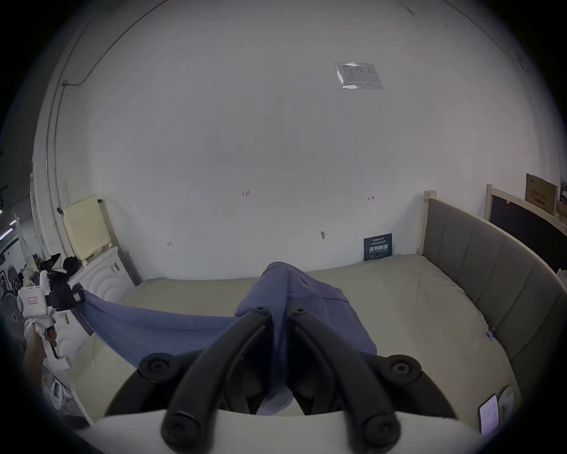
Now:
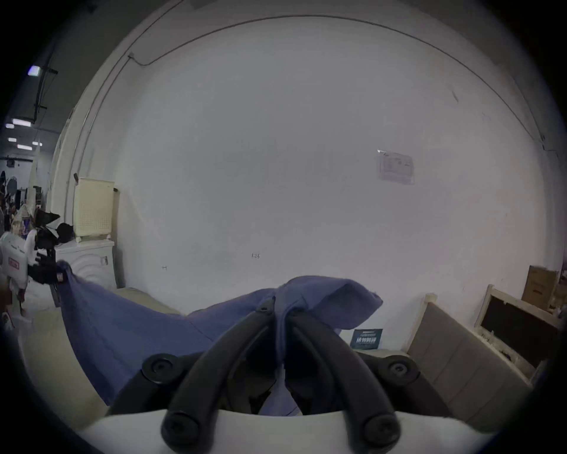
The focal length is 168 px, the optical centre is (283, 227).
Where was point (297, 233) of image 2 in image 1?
[279, 159]
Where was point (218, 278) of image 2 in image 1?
[220, 231]
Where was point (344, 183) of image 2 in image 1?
[310, 100]
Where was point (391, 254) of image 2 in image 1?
[377, 156]
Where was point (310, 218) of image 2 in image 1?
[286, 141]
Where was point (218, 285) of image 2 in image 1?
[223, 237]
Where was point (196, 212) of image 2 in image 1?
[178, 179]
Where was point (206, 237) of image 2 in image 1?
[196, 197]
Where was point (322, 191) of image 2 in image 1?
[290, 113]
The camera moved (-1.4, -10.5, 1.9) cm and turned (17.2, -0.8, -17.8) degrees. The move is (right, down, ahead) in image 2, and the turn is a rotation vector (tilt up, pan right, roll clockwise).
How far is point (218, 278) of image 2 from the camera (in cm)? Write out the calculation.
Same point in image 1: (220, 231)
Lens distortion: too large to triangulate
Estimated depth ≈ 83.6 cm
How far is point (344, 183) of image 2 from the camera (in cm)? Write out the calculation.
Same point in image 1: (310, 100)
Lens distortion: too large to triangulate
Estimated depth ≈ 74.2 cm
